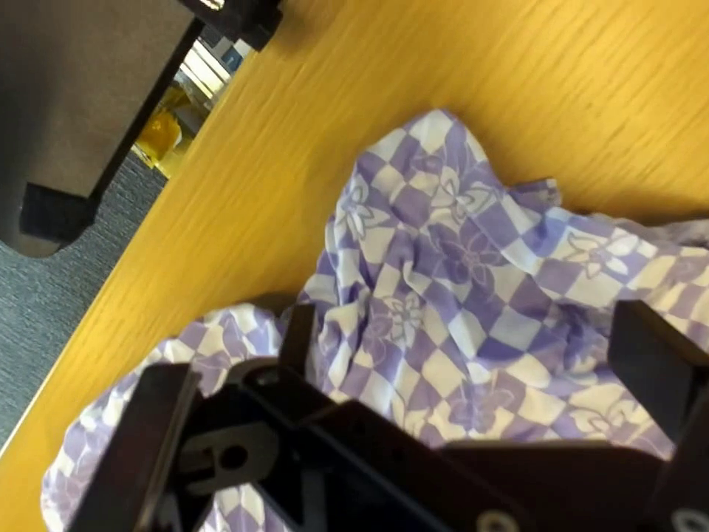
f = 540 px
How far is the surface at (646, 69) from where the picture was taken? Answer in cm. 21.3
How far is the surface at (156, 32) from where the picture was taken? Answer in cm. 22.7
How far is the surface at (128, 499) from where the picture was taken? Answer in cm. 8.3
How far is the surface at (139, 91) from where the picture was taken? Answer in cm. 23.7
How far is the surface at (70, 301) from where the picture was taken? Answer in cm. 118.4
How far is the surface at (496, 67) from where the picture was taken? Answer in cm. 22.0
